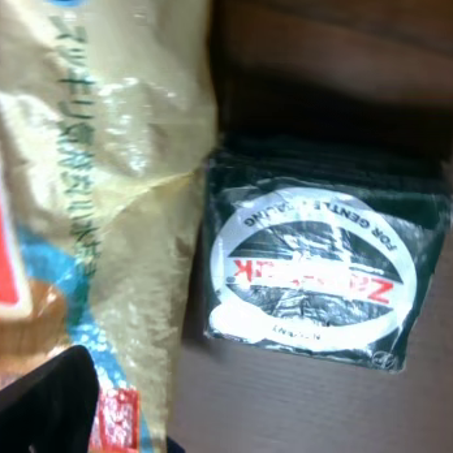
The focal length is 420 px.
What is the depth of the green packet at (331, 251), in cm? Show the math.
Real size: about 6.1 cm
Edge pixels: (203, 228), (434, 270)
Apparent size = sqrt((434 - 203)^2 + (270 - 228)^2) = 235 px
Depth = focal length * real size / apparent size = 420 * 6.1 / 235 = 10.9 cm
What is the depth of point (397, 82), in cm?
11.0
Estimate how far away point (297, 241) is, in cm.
11.0
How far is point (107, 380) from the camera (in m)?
0.126
